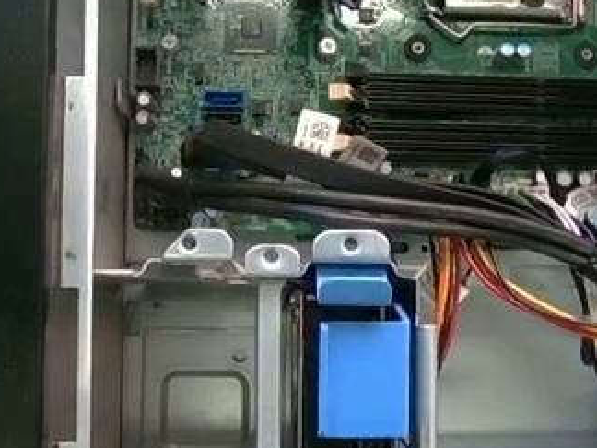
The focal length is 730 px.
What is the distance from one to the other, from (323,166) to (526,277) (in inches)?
5.24

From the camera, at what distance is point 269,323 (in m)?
0.17

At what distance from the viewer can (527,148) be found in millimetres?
305

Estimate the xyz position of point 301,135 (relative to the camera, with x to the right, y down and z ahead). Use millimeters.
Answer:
(1, -29, 240)

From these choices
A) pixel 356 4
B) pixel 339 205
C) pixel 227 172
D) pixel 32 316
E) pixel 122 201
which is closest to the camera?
pixel 32 316

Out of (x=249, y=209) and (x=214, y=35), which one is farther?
(x=214, y=35)

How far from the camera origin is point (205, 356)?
1.025ft

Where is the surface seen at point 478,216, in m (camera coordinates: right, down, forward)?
(0.060, -0.002, 0.241)

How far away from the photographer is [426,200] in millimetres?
240

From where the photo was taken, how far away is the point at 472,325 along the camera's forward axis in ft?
1.05

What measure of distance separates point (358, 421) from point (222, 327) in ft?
0.52

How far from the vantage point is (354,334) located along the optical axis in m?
0.16

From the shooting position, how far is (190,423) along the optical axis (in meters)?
0.31

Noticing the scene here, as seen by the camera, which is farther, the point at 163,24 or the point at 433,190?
the point at 163,24

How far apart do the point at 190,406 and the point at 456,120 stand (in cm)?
16.6

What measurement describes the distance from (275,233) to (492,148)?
9.8cm

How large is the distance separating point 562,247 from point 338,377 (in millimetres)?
121

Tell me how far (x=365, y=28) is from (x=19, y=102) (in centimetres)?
19.5

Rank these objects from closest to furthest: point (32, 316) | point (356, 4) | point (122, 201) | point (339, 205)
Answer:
point (32, 316) → point (339, 205) → point (122, 201) → point (356, 4)

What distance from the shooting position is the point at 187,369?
0.31m

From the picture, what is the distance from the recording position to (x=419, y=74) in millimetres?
307

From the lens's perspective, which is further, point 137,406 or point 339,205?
point 137,406

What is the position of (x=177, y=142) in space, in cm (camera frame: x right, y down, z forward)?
(-5.0, -3.3, 30.5)
